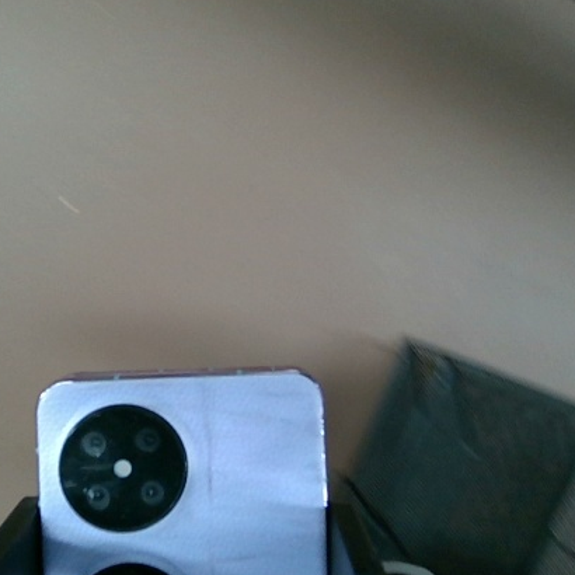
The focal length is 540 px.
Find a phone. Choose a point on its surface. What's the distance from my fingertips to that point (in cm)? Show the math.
Where the fingertips would meet: at (193, 521), depth: about 16.4 cm
Phone: at (184, 490), depth: about 14.3 cm
Ahead = object depth - fingertip depth = 14.3 - 16.4 = -2.1 cm
Right of the fingertips: about -0.1 cm
Down from the fingertips: about -1.6 cm
Distance = sqrt(ahead^2 + right^2 + down^2) = sqrt((-2.1)^2 + (-0.1)^2 + (-1.6)^2) = 2.6 cm
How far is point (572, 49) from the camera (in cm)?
45.4
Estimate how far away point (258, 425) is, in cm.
14.5
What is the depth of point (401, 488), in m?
0.501
